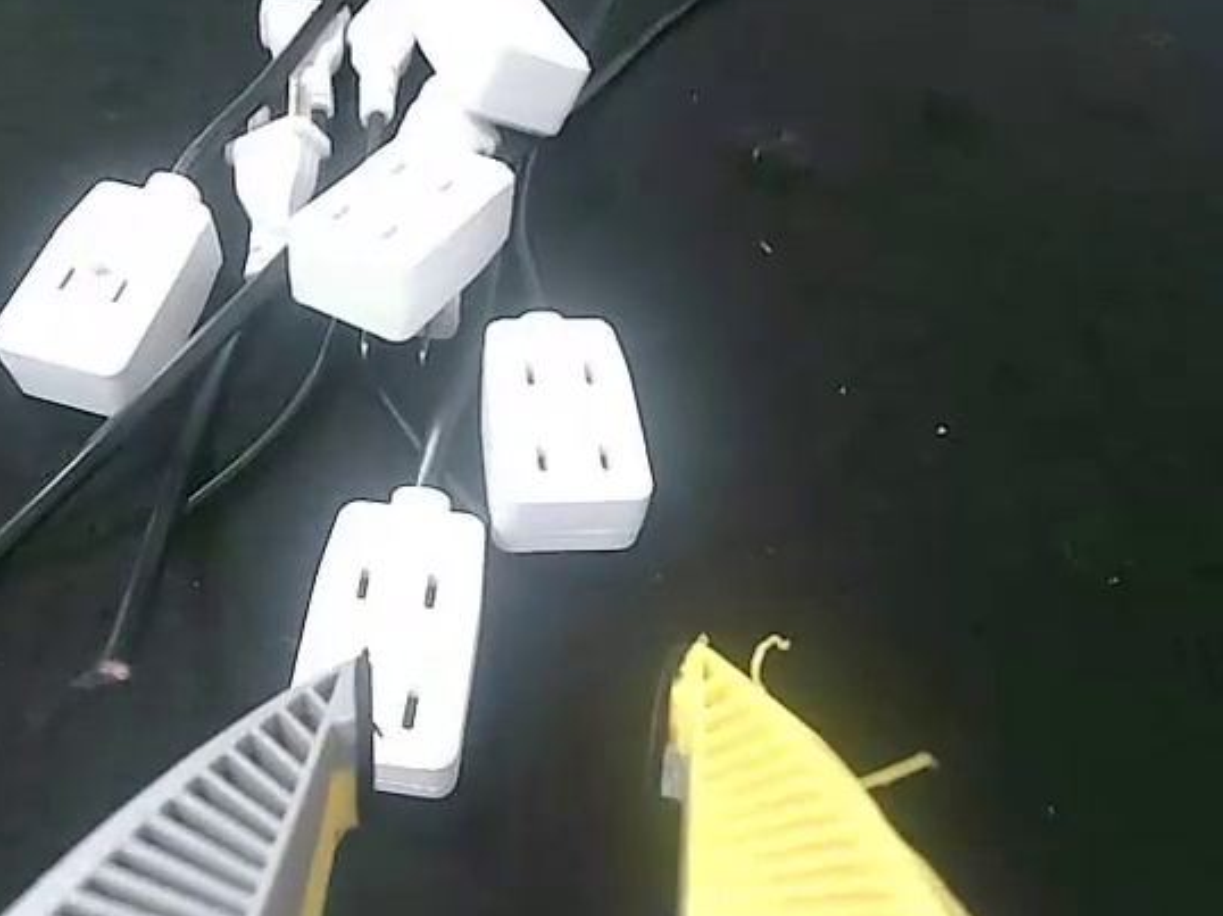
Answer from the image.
What width must the gripper clear to close on the white outlet block at (401, 232)? In cm, please.
3.4 cm.
Measure the straight-line distance from the white outlet block at (401, 232) to the white plug at (564, 448). In cm, please.
5.6 cm.
open gripper how much for the white plug at (564, 448)? In cm, please.
3.1 cm.
